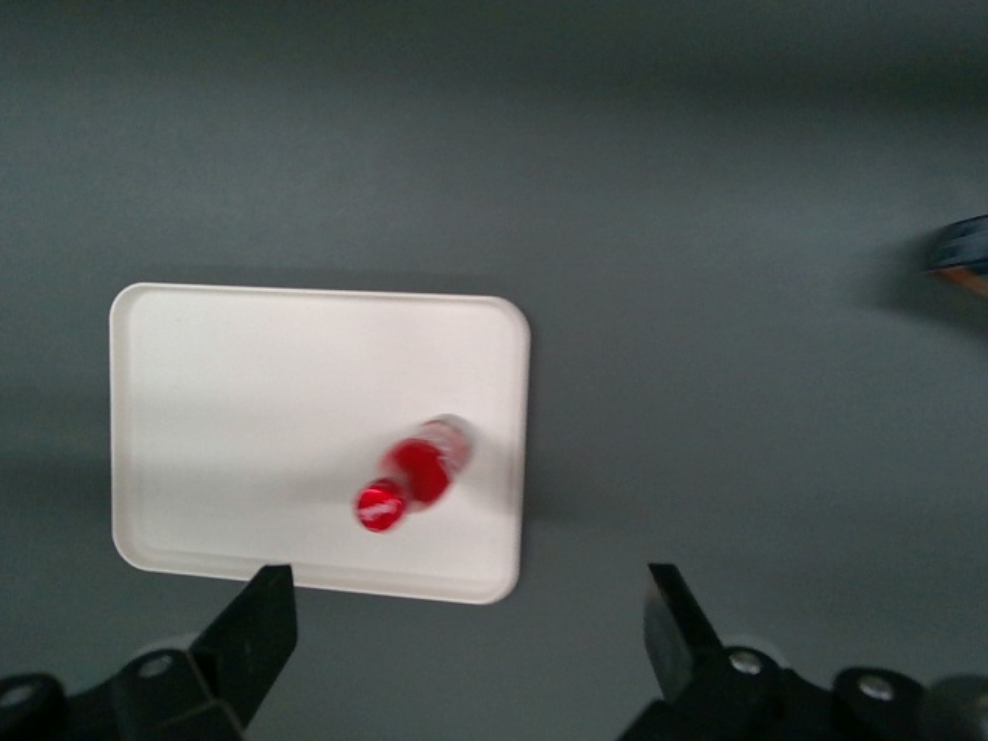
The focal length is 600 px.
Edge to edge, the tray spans 26.4cm.
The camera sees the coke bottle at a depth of 37.3cm.
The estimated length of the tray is 37.6cm.
